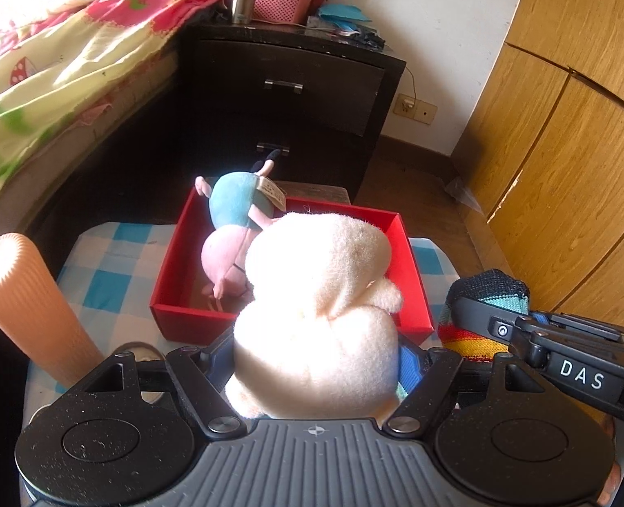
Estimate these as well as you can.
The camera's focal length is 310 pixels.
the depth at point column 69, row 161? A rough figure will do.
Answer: Close to 34 cm.
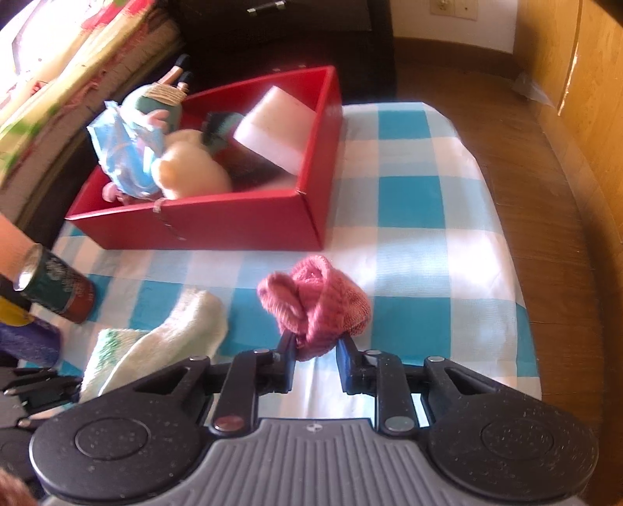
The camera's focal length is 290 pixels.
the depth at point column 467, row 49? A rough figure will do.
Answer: Close to 71 cm.
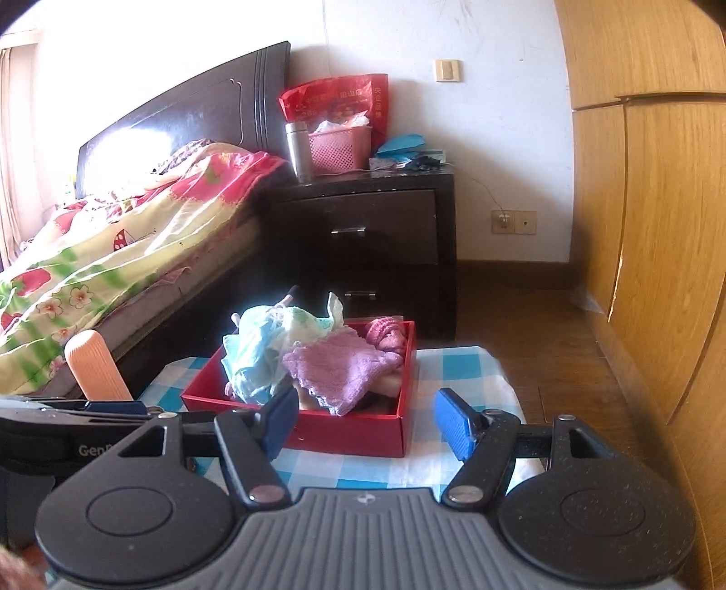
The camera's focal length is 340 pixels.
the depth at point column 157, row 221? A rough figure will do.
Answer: Close to 77 cm.
